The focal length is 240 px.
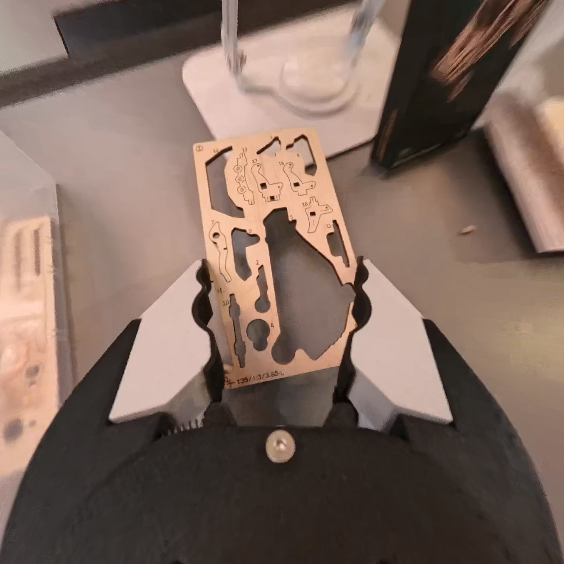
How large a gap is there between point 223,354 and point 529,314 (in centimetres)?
23.3

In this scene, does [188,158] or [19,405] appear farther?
[188,158]

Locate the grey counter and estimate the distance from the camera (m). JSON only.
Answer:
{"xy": [122, 183], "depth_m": 0.203}

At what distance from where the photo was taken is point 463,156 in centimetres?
22.4

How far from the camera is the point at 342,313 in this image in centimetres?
17.7

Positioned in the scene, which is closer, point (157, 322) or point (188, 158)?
point (157, 322)

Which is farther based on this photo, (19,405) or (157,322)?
(19,405)

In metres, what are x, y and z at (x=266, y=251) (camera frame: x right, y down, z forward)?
(-0.009, -0.019, 0.148)

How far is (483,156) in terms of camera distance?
0.225 m

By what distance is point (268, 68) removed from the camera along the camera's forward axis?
236mm

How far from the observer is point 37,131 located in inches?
8.46

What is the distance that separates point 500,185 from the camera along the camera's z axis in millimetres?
216

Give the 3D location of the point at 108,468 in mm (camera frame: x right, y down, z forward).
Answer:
(-36, 39, 49)

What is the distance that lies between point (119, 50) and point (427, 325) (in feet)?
1.242

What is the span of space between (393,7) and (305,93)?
198mm

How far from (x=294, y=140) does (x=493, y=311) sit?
19.9 centimetres

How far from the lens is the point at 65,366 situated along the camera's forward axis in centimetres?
15.9

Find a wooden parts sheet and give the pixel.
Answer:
[268, 244]

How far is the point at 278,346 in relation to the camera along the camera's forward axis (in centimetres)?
16.8
